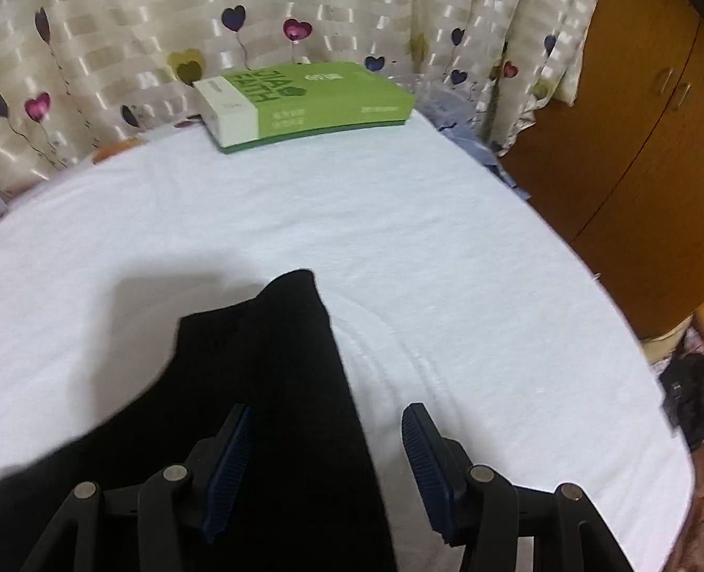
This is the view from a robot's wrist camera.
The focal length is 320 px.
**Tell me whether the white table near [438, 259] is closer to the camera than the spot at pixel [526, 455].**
no

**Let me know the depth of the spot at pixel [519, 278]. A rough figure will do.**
The camera is 0.26 m from the spot at pixel [519, 278].

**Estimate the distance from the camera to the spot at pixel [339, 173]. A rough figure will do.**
0.29 m, roughly.

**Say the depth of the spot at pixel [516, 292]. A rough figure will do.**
Its depth is about 0.25 m.

